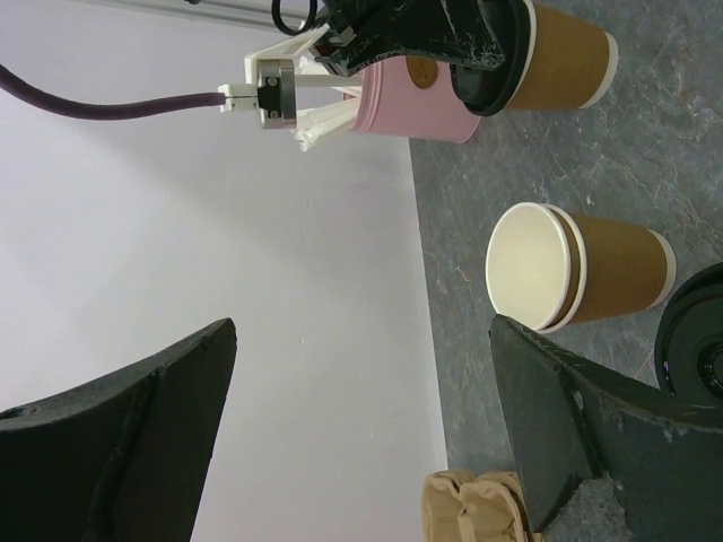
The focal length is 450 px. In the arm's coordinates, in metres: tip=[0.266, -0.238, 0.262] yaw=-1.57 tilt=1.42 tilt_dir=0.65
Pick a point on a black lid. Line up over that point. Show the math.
Black lid: at (689, 341)
Where the gripper would land: (691, 317)
Offset right in the picture ≈ -0.002 m
Offset up in the picture ≈ -0.011 m
Picture right, in the arm's axes = (cos(yaw), sin(yaw)) = (cos(-1.57), sin(-1.57)) = (0.001, -1.000)
Picture up, in the arm's axes = (-sin(yaw), cos(yaw)) = (1.000, 0.001)
Move = offset right * picture right + offset up * picture up = -0.002 * (0.001, -1.000) + (-0.011) * (1.000, 0.001) = (-0.011, 0.002) m
New position = tip + move = (0.266, -0.238) + (-0.011, 0.002) = (0.255, -0.236) m
Distance to move = sqrt((-0.011)^2 + 0.002^2) = 0.011 m
Lined up before the move (within 0.02 m)? 0.011 < 0.02, so yes
